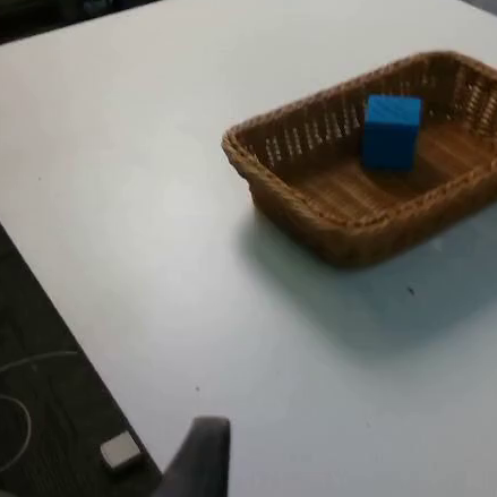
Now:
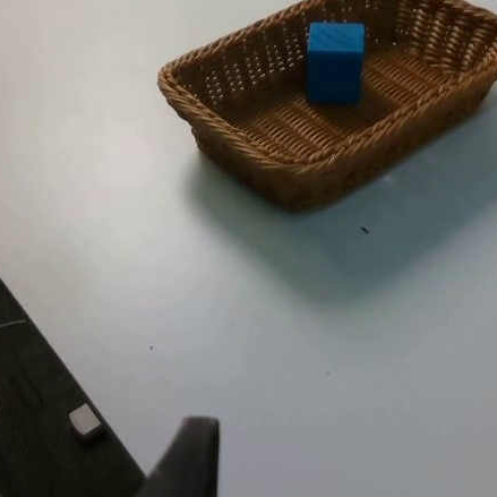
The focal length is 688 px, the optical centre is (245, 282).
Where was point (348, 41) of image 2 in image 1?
[404, 114]
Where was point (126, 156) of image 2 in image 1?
[186, 206]
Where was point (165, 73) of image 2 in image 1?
[229, 135]
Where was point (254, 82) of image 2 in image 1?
[311, 146]
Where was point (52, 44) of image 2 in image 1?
[124, 97]
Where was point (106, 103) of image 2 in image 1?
[171, 155]
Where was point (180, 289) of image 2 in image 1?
[229, 336]
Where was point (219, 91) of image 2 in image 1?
[277, 153]
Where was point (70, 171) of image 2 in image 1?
[133, 217]
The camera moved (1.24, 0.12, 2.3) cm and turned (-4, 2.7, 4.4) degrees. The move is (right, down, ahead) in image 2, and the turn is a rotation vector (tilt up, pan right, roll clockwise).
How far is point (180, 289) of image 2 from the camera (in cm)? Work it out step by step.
Same point in image 1: (229, 336)
Lens distortion: small
Without the rotation = (229, 336) rotated by (4, -2.7, -4.4) degrees = (199, 290)
Shift in x = 199 - 180 = 19 px
Pixels from centre = 199 - 245 = -46 px
Depth = (focal length * move right - pixels from centre * move ahead) / shift = (688 * 1.24 - (-46) * 2.3) / 19 = (853.12 - (-105.8)) / 19 = 958.92 / 19 = 50.5 cm
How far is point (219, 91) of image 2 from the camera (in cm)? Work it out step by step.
Same point in image 1: (277, 153)
Lens distortion: small
Without the rotation = (277, 153) rotated by (4, -2.7, -4.4) degrees = (233, 102)
Shift in x = 233 - 219 = 14 px
Pixels from centre = 233 - 245 = -12 px
Depth = (focal length * move right - pixels from centre * move ahead) / shift = (688 * 1.24 - (-12) * 2.3) / 14 = (853.12 - (-27.6)) / 14 = 880.72 / 14 = 62.9 cm
